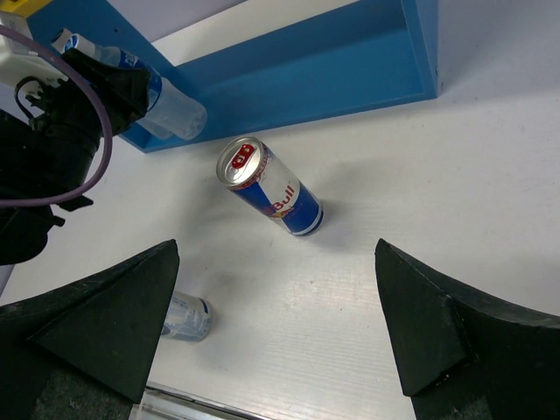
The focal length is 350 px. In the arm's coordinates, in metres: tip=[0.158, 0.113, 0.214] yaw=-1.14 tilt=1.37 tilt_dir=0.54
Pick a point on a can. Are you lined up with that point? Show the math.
Can: pixel (249, 170)
Spot straight below the gripper: (395, 319)
Error right in the picture ≈ -0.079 m
Error up in the picture ≈ 0.113 m
Picture right, in the arm's axes = (cos(yaw), sin(yaw)) = (cos(-1.14), sin(-1.14)) = (0.418, -0.909)
Picture up, in the arm's axes = (-sin(yaw), cos(yaw)) = (0.909, 0.418)
Move = error right × picture right + error up × picture up = -0.079 × (0.418, -0.909) + 0.113 × (0.909, 0.418) = (0.070, 0.119) m
Target = tip + move = (0.158, 0.113) + (0.070, 0.119) = (0.228, 0.232) m
Length of the move = √(0.070² + 0.119²) = 0.138 m
Lined up (within 0.02 m)? 0.138 ≥ 0.02, so no
